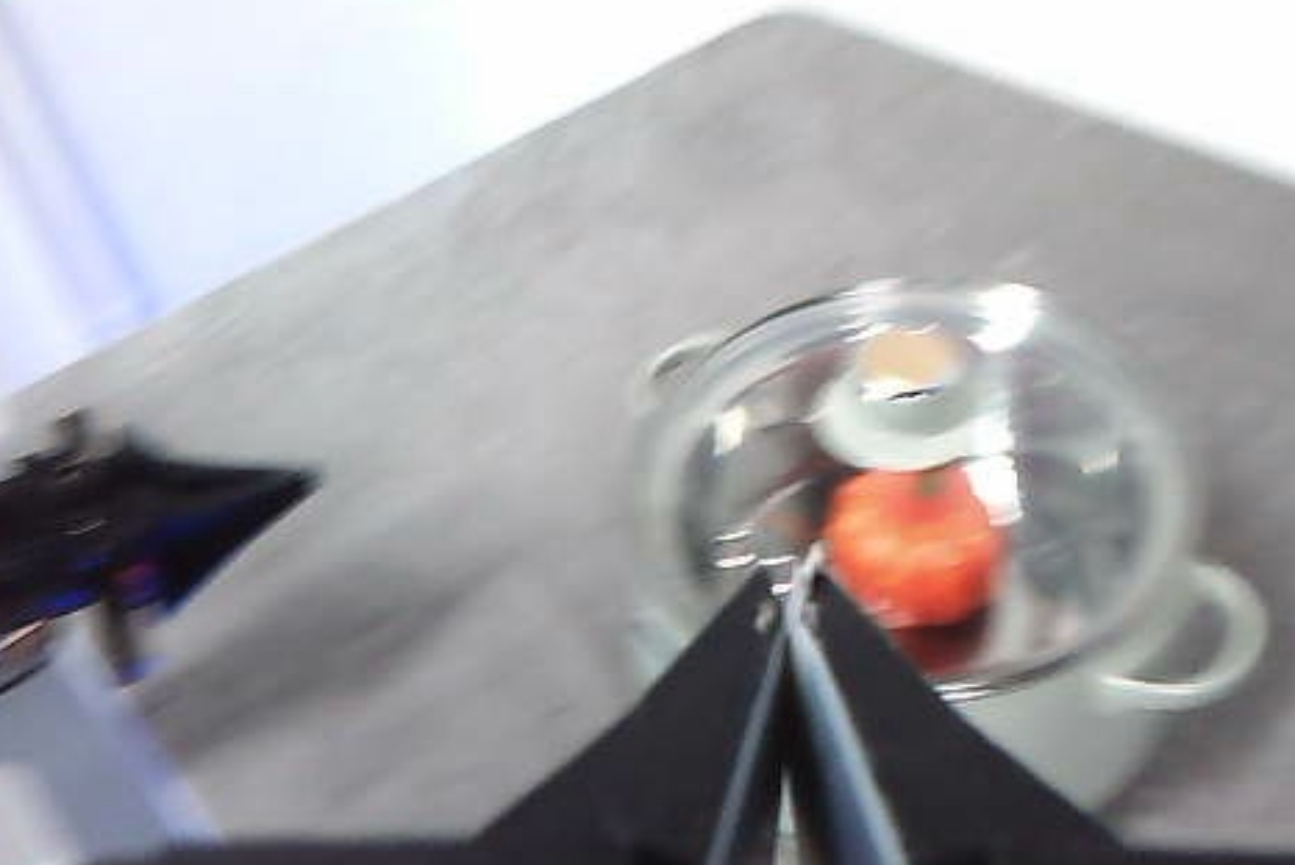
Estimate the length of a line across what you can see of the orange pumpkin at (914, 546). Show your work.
Actual span ≈ 7.6 cm
Edge pixels: (830, 553), (1002, 540)
Apparent span = sqrt((1002 - 830)^2 + (553 - 540)^2) = 172 px
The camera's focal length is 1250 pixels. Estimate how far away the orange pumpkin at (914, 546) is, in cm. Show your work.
Depth = focal length * actual span / apparent span = 1250 * 7.6 / 172 = 55.2 cm
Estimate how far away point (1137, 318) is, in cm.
79.0
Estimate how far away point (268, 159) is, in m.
1.476
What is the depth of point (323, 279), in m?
0.893
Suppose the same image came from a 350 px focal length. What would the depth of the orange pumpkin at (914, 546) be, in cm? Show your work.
Depth = focal length * actual span / apparent span = 350 * 7.6 / 172 = 15.5 cm
